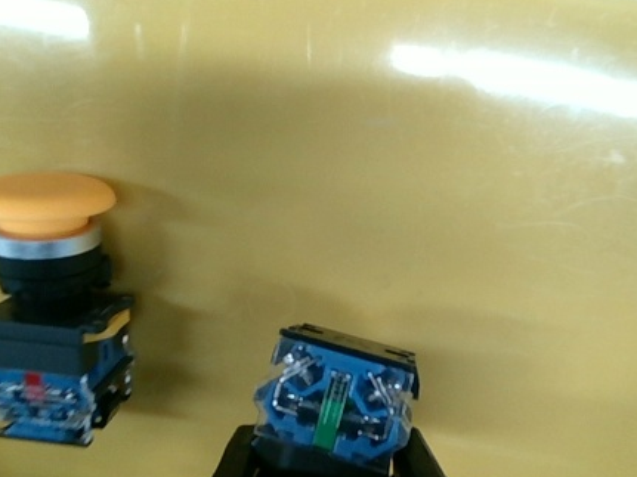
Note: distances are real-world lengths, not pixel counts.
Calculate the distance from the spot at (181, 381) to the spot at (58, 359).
roughly 42 millimeters
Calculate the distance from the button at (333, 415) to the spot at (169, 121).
roughly 104 millimeters
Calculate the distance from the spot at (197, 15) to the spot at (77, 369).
roughly 110 millimeters
